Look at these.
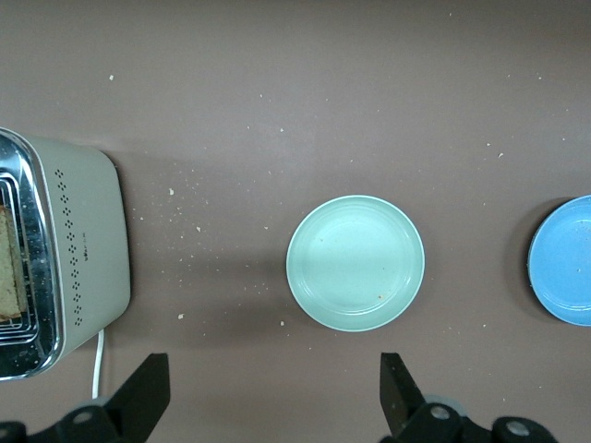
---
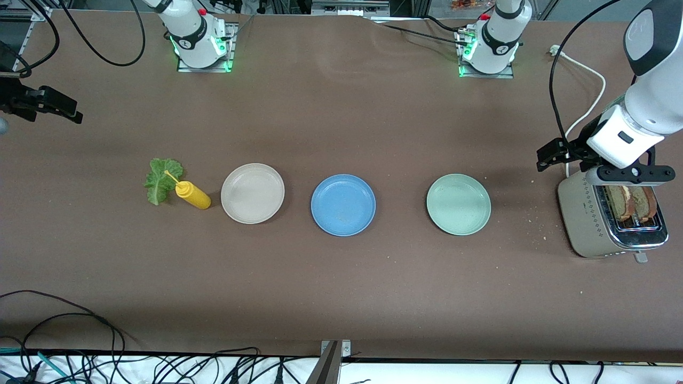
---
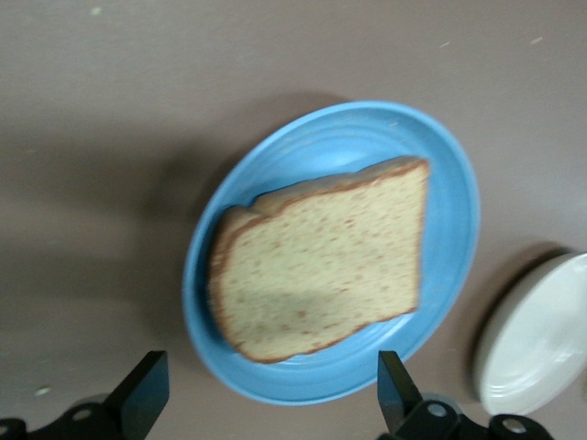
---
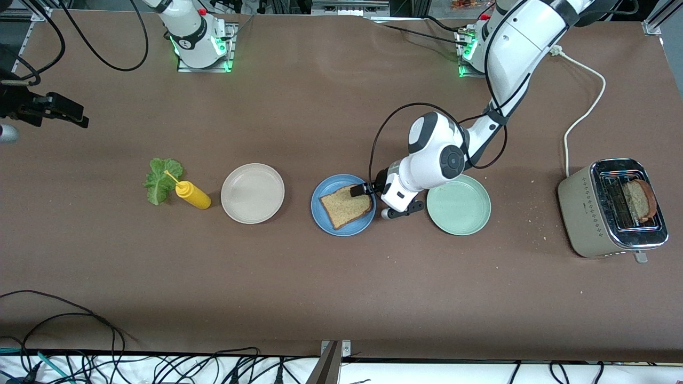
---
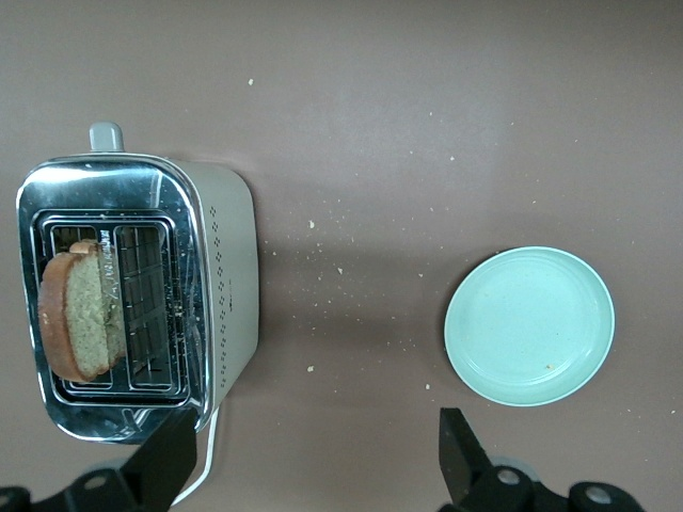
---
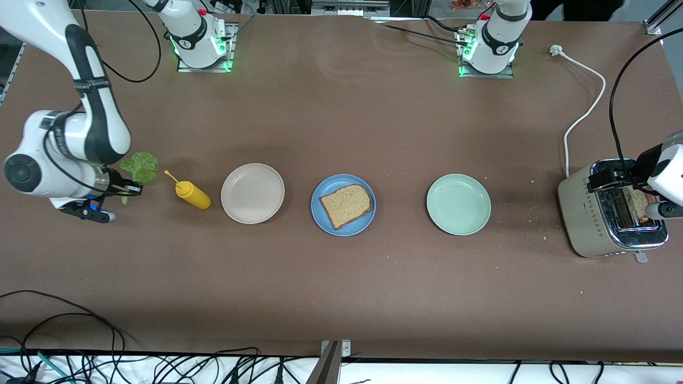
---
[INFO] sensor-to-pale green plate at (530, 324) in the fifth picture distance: 0.503 m
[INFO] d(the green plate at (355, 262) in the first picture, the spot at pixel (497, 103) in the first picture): 0.309 m
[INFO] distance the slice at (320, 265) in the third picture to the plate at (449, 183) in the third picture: 0.110 m
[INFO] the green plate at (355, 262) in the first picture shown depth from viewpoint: 0.528 m
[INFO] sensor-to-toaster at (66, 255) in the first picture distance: 0.361 m
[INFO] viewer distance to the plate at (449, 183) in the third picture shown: 0.239 m
